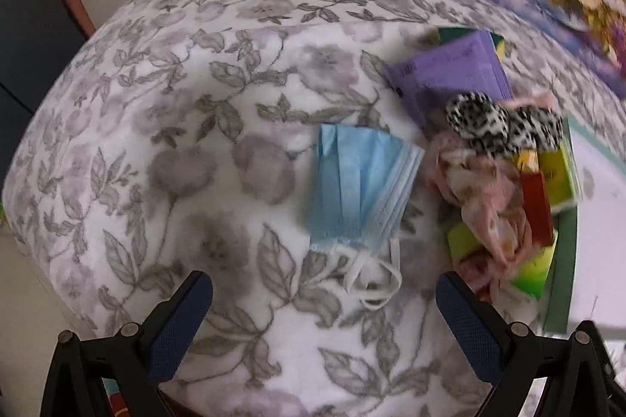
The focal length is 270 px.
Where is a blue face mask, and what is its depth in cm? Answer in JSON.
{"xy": [365, 168], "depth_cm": 17.2}
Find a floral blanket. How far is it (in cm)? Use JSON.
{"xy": [164, 159], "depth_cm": 20.1}
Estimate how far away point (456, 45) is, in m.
0.17
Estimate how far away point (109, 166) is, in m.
0.20
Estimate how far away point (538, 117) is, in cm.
12.2
